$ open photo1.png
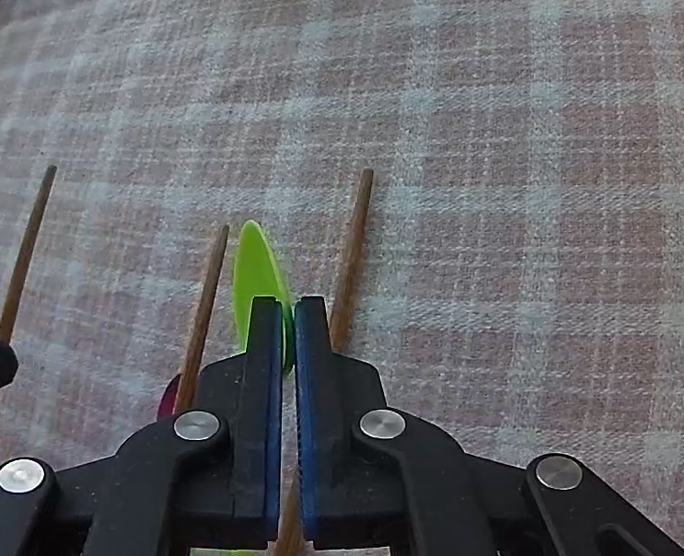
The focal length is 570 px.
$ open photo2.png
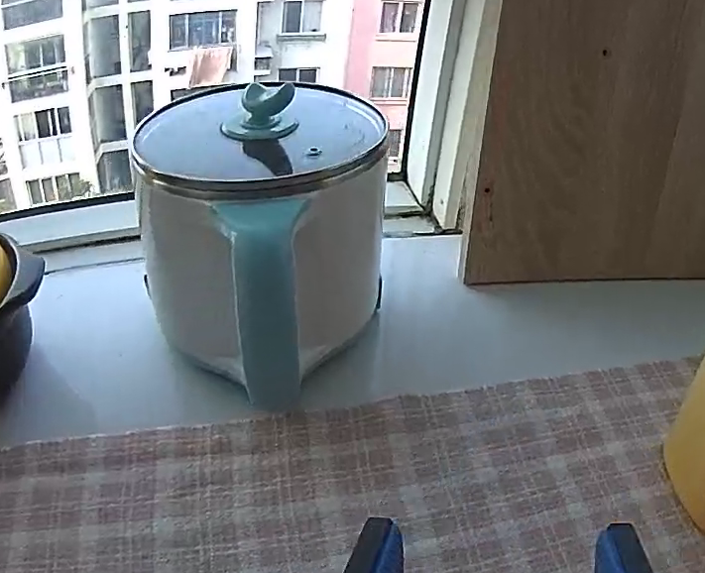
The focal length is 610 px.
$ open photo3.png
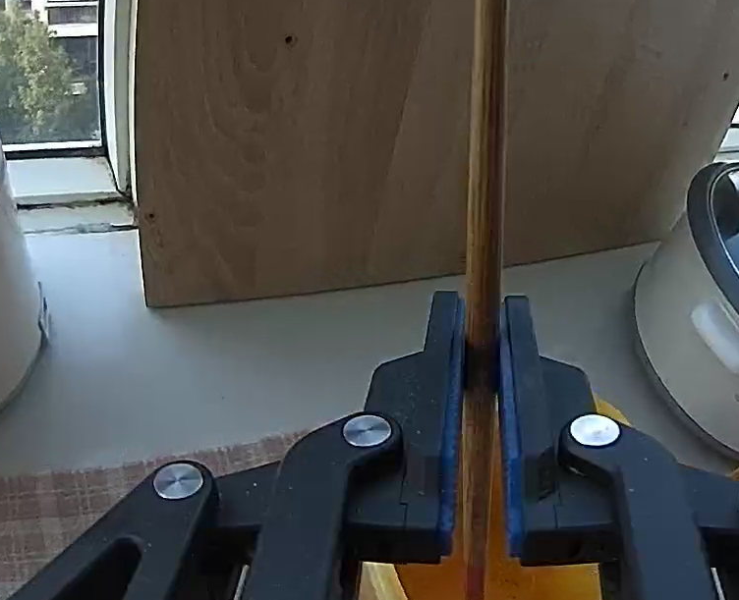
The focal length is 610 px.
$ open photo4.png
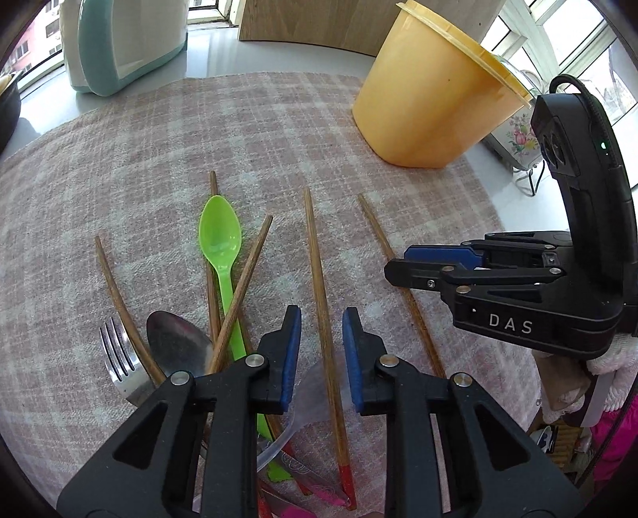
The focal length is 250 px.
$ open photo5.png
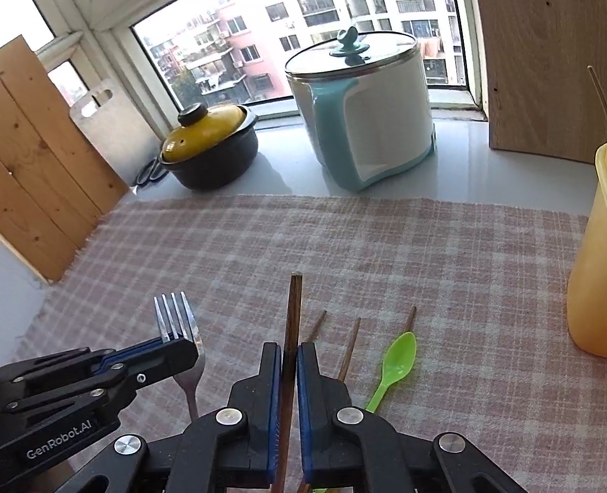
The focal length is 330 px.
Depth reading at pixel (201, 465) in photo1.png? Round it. About 8 cm.
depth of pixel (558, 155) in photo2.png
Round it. About 46 cm.
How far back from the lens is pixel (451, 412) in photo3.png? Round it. About 9 cm.
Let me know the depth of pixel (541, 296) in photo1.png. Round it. About 17 cm.
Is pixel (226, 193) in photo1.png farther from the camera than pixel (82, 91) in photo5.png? Nope.
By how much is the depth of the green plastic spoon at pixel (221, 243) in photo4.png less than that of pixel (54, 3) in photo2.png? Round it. 31 cm.
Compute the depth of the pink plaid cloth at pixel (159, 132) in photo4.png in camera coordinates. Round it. About 15 cm.
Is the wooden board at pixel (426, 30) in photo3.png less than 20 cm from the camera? Nope.
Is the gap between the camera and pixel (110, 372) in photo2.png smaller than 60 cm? Yep.
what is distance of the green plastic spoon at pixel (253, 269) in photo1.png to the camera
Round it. About 13 cm.
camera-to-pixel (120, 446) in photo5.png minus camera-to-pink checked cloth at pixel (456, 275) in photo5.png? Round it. About -22 cm.
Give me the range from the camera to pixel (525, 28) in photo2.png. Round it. About 40 cm.
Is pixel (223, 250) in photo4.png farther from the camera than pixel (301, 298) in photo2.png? Nope.
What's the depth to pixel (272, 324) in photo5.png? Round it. About 31 cm.
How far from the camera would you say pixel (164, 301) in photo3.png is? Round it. About 43 cm.
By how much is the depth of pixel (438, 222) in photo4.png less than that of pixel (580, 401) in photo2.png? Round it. 19 cm.
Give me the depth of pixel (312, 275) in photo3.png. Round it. About 46 cm.
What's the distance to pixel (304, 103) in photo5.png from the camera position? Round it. About 36 cm.
